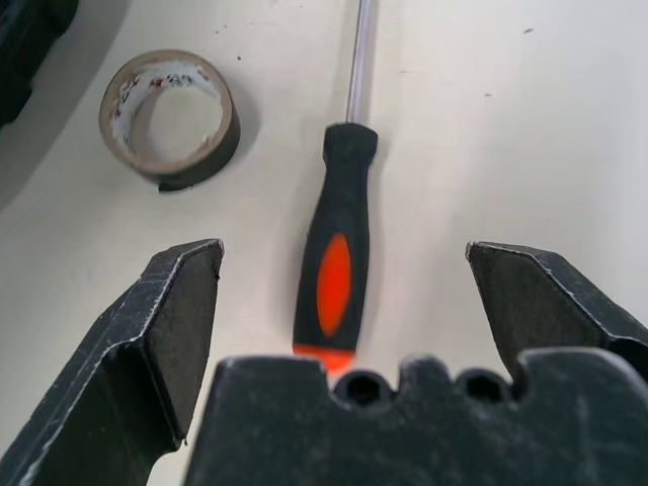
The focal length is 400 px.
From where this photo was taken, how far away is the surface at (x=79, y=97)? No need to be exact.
17 cm.
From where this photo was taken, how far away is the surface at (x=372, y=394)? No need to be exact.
6 cm.
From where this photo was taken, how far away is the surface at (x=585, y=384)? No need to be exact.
5 cm.
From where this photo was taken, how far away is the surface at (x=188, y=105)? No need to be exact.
17 cm.
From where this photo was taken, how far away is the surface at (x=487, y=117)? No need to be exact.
18 cm.
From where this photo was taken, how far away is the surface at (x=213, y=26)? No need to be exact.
19 cm.
